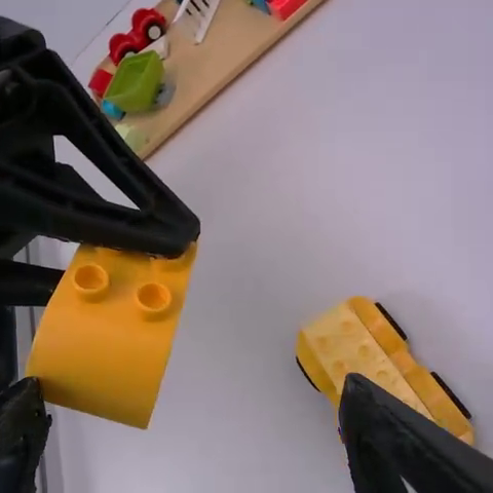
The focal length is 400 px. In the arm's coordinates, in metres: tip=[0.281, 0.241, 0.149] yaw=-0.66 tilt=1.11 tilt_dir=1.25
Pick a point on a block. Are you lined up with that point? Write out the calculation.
Block: pixel (112, 324)
Where the gripper would land if lowered straight down: (376, 454)
Gap right in the image ≈ -0.010 m
Gap up in the image ≈ 0.015 m
Image right, in the arm's axes = (cos(yaw), sin(yaw)) = (cos(-0.66), sin(-0.66)) = (0.790, -0.613)
Image up, in the arm's axes = (-sin(yaw), cos(yaw)) = (0.613, 0.790)
Move = gap right × image right + gap up × image up = -0.010 × (0.790, -0.613) + 0.015 × (0.613, 0.790) = (0.001, 0.018) m
Goal = tip + move = (0.281, 0.241) + (0.001, 0.018) = (0.282, 0.259) m
Distance to move = √(0.001² + 0.018²) = 0.018 m
Lined up (within 0.02 m)? 0.018 < 0.02, so yes
